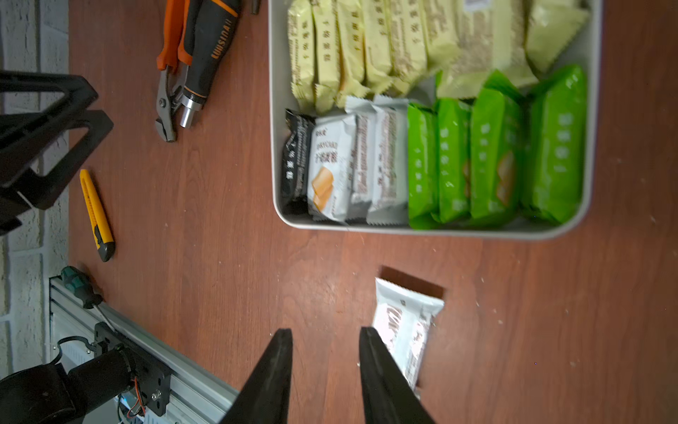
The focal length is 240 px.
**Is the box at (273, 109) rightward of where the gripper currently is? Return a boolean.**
False

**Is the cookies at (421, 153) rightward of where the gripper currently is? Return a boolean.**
True

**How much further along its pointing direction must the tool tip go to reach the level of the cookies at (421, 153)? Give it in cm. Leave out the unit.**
9.0

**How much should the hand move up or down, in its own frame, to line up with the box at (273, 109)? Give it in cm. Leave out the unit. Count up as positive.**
7.0

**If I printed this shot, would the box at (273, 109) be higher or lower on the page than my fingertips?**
Higher

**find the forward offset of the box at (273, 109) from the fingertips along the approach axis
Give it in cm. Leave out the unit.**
14.2

